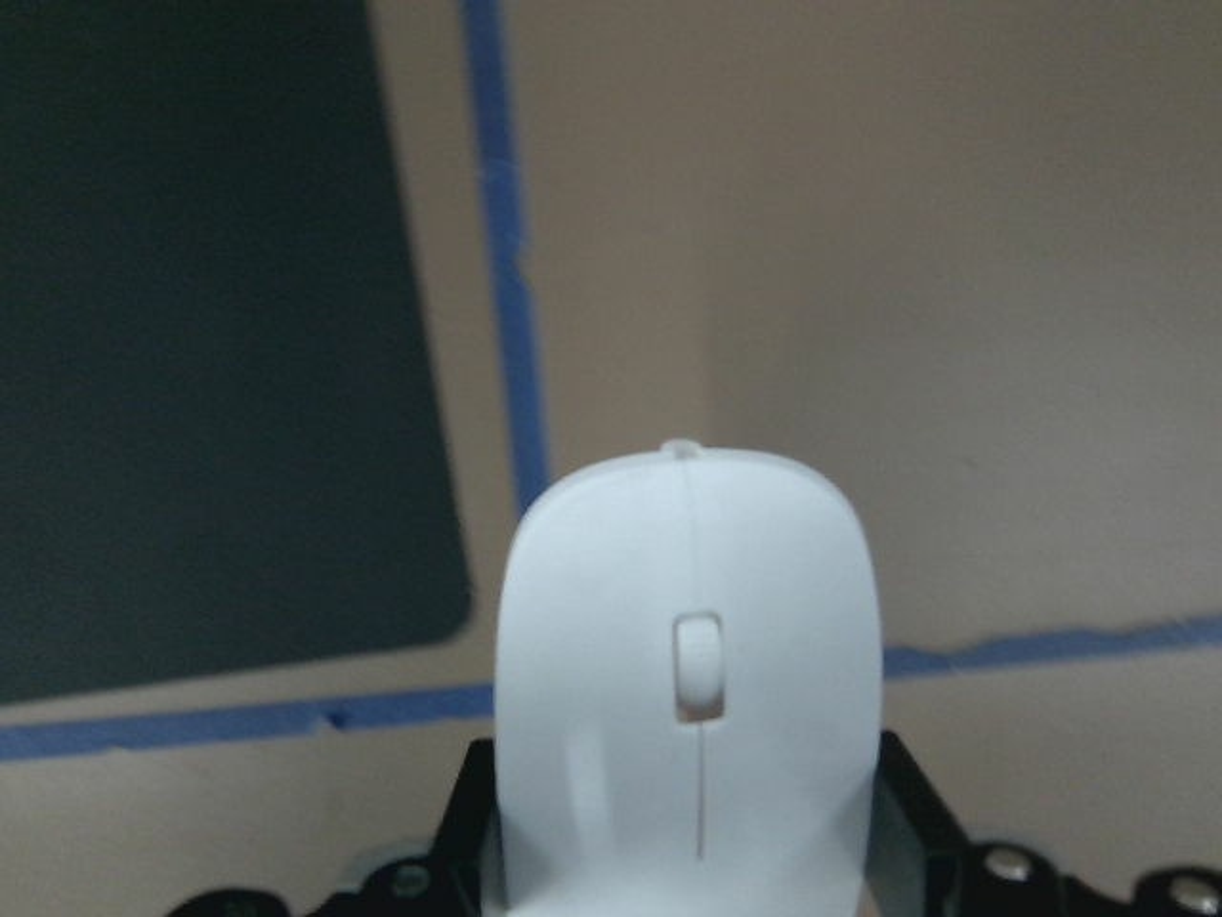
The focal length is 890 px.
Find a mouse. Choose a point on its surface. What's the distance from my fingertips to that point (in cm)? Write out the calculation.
Where the fingertips would meet: pixel (680, 778), depth ≈ 16.0 cm
Mouse: pixel (690, 688), depth ≈ 12.9 cm
Forward = object depth − fingertip depth = 12.9 − 16.0 = -3.1 cm
Right of the fingertips ≈ -0.1 cm
Down from the fingertips ≈ -2.4 cm
Distance = √(forward² + right² + down²) = √((-3.1)² + (-0.1)² + (-2.4)²) = 3.9 cm
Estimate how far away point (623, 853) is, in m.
0.134
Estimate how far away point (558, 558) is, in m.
0.125
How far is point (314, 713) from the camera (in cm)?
23.3
